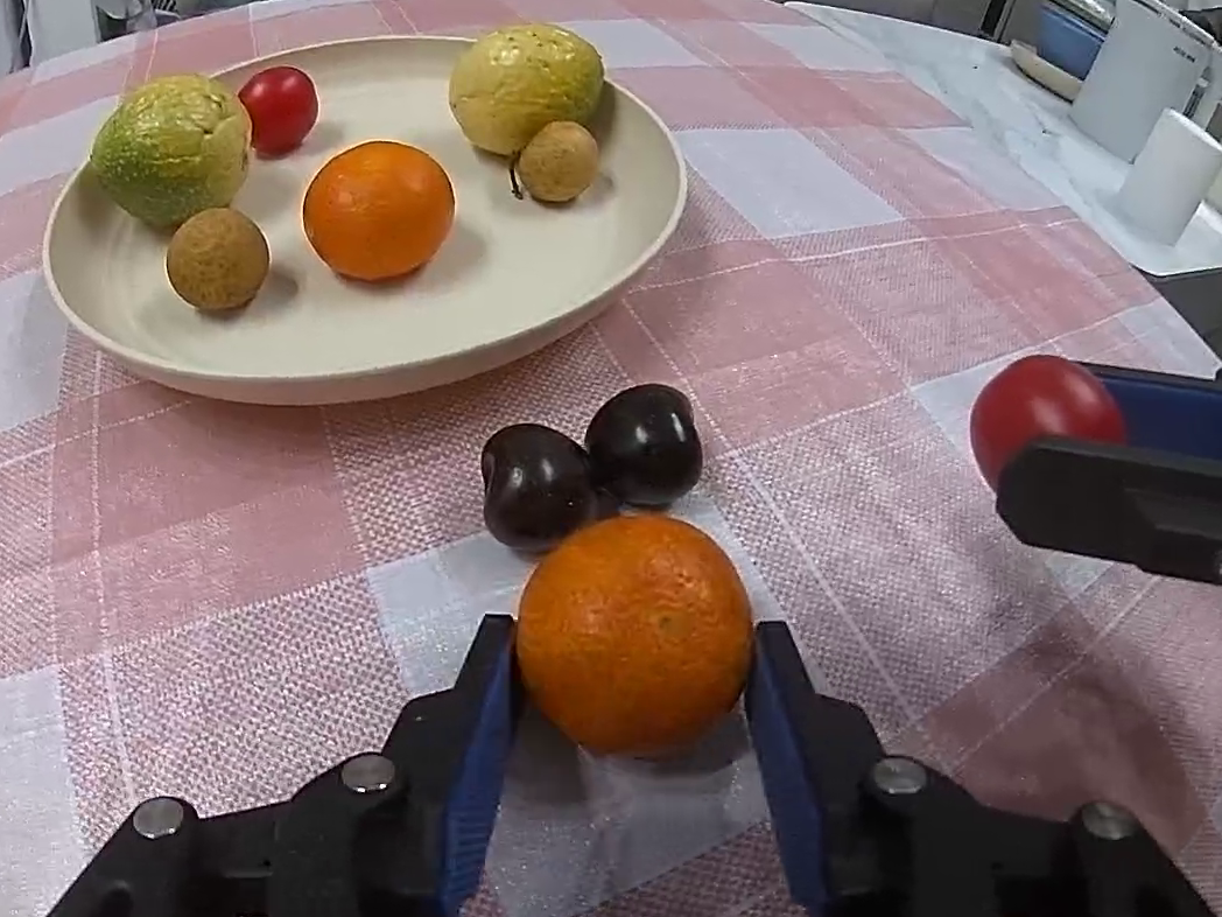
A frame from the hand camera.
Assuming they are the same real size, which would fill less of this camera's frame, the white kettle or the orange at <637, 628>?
the white kettle
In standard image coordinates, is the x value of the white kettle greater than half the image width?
yes
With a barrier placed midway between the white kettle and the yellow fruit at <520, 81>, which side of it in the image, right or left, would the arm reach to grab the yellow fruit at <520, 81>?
left
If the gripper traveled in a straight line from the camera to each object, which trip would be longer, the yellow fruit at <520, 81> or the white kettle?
the white kettle
